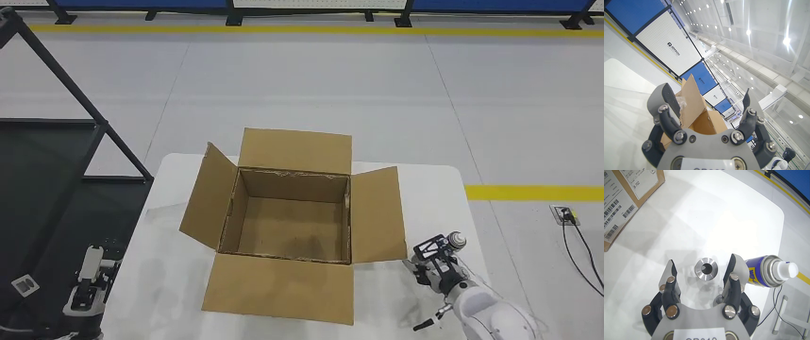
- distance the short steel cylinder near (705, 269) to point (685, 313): 8.2 cm.
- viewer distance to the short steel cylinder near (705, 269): 13.5 cm.
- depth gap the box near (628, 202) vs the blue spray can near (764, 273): 4.5 cm.
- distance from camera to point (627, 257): 15.9 cm.
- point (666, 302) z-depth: 6.4 cm.
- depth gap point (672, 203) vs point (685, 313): 13.7 cm.
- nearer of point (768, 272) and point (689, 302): Point (768, 272).
